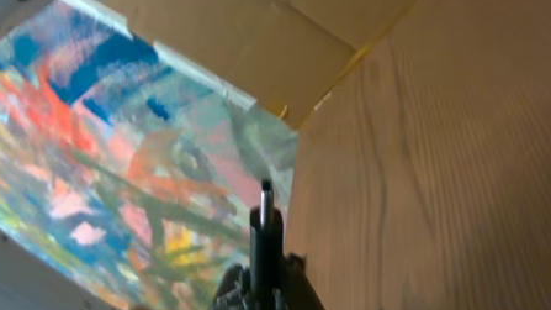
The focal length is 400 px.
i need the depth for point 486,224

313 millimetres.

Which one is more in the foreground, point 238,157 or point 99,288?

Point 238,157.

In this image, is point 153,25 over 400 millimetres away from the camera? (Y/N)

Y.

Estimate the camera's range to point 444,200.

364 millimetres.

